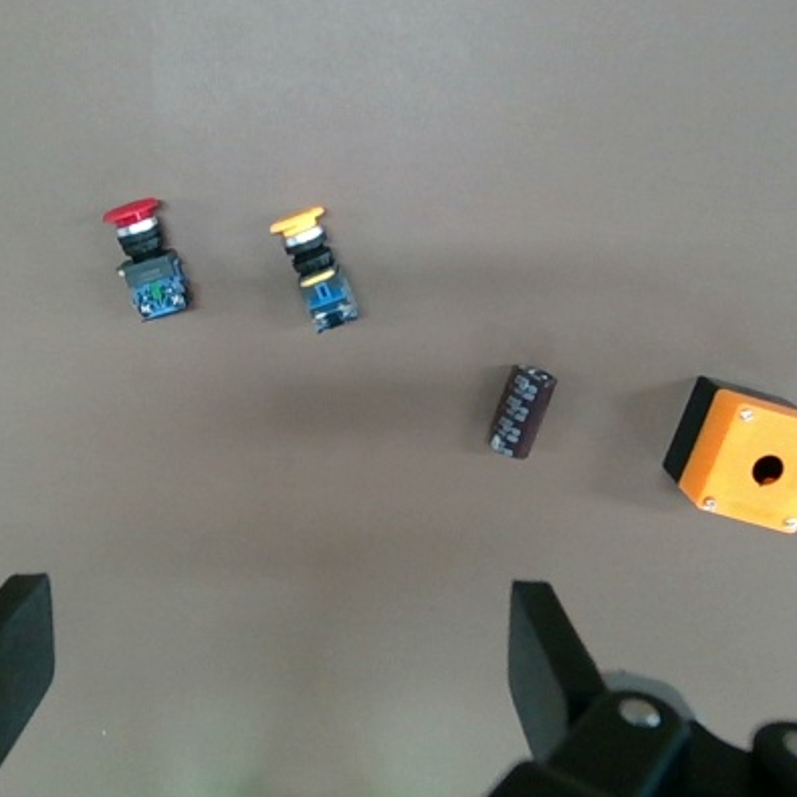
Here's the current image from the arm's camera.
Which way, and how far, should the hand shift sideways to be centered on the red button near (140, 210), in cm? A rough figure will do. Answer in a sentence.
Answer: The horizontal offset in the image from the tool tip to the red button near (140, 210) is 12 cm to the left.
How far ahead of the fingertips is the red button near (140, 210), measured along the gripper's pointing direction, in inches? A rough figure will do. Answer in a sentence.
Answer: To be level with the red button near (140, 210), the gripper must still advance 14 in.
